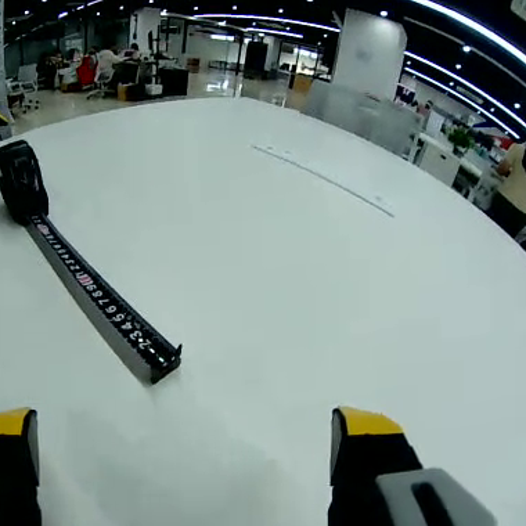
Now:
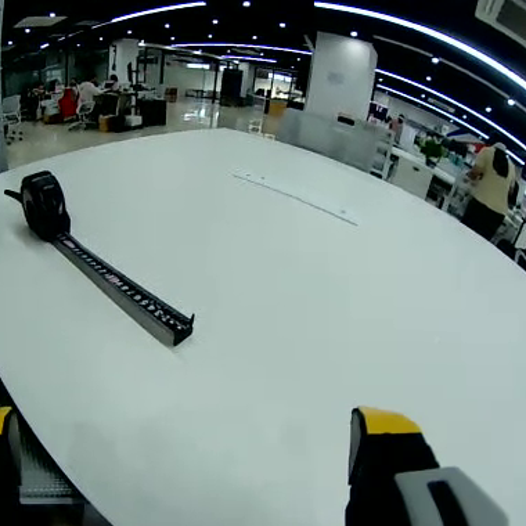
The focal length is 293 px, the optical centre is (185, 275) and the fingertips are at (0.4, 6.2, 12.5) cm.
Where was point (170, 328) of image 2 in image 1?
[148, 360]
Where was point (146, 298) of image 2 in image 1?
[122, 311]
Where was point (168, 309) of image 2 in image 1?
[149, 330]
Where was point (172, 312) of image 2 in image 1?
[154, 335]
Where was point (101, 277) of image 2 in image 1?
[72, 276]
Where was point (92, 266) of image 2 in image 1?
[63, 260]
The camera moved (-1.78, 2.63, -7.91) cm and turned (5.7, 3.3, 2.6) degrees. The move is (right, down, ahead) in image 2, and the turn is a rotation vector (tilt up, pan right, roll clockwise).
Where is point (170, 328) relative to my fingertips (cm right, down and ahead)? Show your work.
Match in image 1: (148, 360)
Lens distortion: small
With the camera's turn undone = (148, 360) rotated by (-5.7, -3.3, -2.6) degrees = (134, 396)
Shift in y = 396 - 328 = 68 px
Pixels from centre = 396 - 275 = 121 px
Depth = (focal length · move down - pixels from centre · move ahead) / shift = (293 · 2.63 - 121 · (-7.91)) / 68 = (770.59 - (-957.11)) / 68 = 1727.7 / 68 = 25.4 cm
Right of the camera = (x - centre x) · depth / focal length = (170 - 185) · 25.4 / 293 = -1.3 cm
Down from the camera = (y - centre y) · depth / focal length = (328 - 275) · 25.4 / 293 = 4.6 cm
Offset = (right, down, depth) - fingertips = (-1.3, 4.6, 25.4) - (0.4, 6.2, 12.5) = (-1.7, -1.6, 12.9) cm
If I closed now, would that point be between the fingertips? no
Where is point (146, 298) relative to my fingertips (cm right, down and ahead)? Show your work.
Match in image 1: (122, 311)
Lens distortion: small
With the camera's turn undone = (122, 311) rotated by (-5.7, -3.3, -2.6) degrees = (105, 345)
Shift in y = 345 - 298 = 47 px
Pixels from centre = 345 - 275 = 70 px
Depth = (focal length · move down - pixels from centre · move ahead) / shift = (293 · 2.63 - 70 · (-7.91)) / 47 = (770.59 - (-553.7)) / 47 = 1324.29 / 47 = 28.2 cm
Right of the camera = (x - centre x) · depth / focal length = (146 - 185) · 28.2 / 293 = -3.8 cm
Down from the camera = (y - centre y) · depth / focal length = (298 - 275) · 28.2 / 293 = 2.2 cm
Offset = (right, down, depth) - fingertips = (-3.8, 2.2, 28.2) - (0.4, 6.2, 12.5) = (-4.2, -4.0, 15.7) cm
If I closed now, would that point be between the fingertips? no
